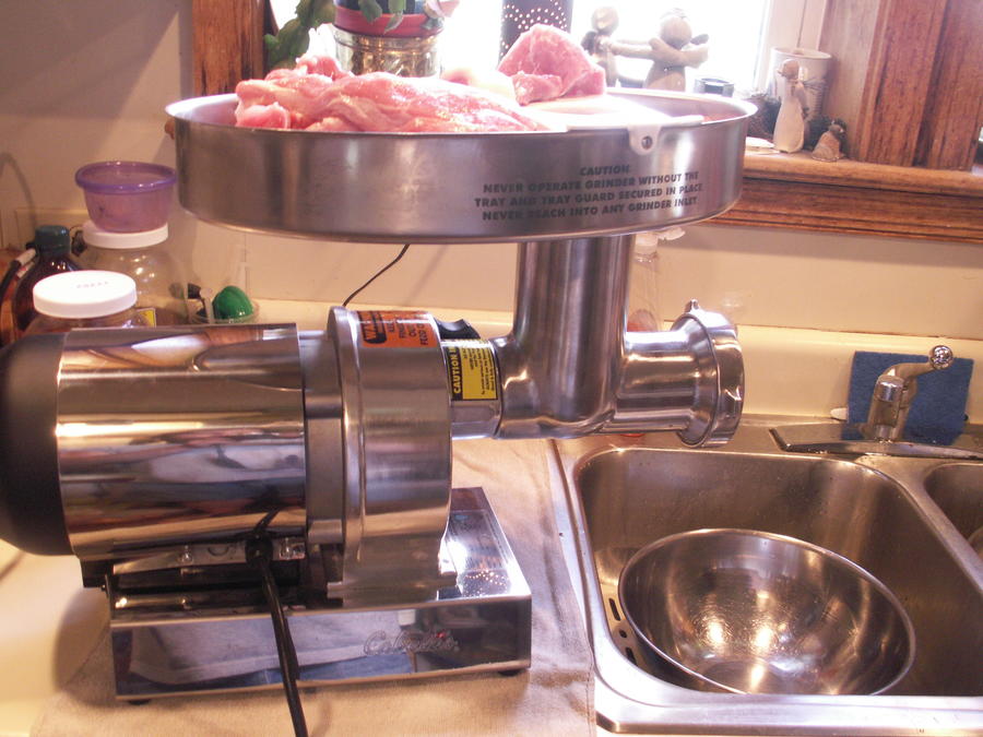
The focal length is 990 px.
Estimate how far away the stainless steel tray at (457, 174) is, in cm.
64.6
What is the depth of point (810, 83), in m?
1.149
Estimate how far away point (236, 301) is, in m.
0.952
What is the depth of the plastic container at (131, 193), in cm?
103.0
